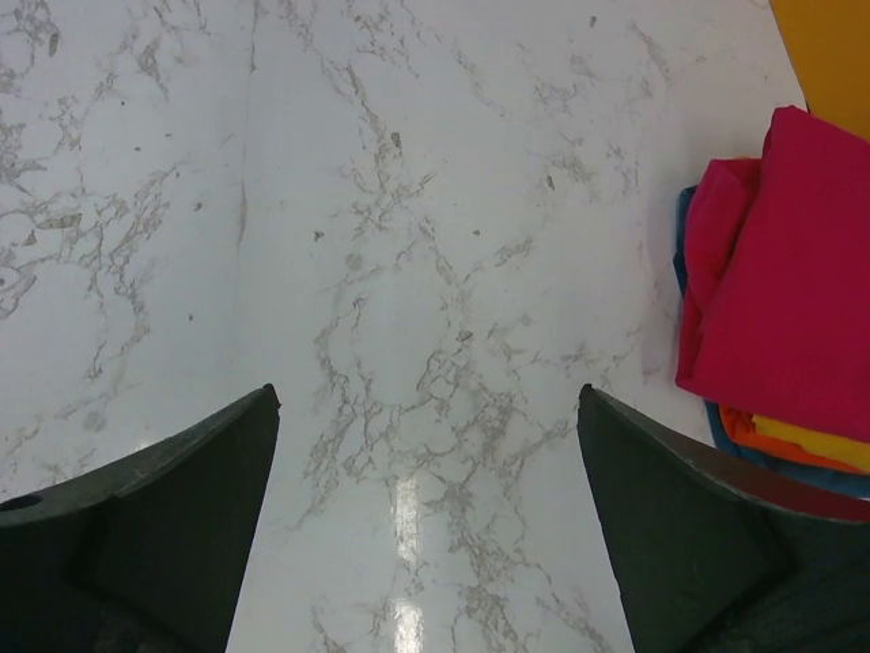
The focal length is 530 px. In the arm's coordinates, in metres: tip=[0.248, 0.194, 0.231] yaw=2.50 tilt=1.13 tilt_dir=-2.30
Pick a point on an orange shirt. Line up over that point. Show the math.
Orange shirt: at (761, 433)
Going straight down, the gripper lands at: (372, 440)
Error right in the picture ≈ 0.267 m
Error up in the picture ≈ 0.002 m
Picture right, in the arm's axes = (cos(yaw), sin(yaw)) = (cos(2.50), sin(2.50)) = (-0.801, 0.598)
Picture up, in the arm's axes = (-sin(yaw), cos(yaw)) = (-0.598, -0.801)
Move = error right · picture right + error up · picture up = 0.267 · (-0.801, 0.598) + 0.002 · (-0.598, -0.801) = (-0.215, 0.158) m
New position = tip + move = (0.248, 0.194) + (-0.215, 0.158) = (0.033, 0.352) m
Distance to move = √((-0.215)² + 0.158²) = 0.267 m
Lined up to begin with (within 0.02 m)? 0.267 ≥ 0.02, so no
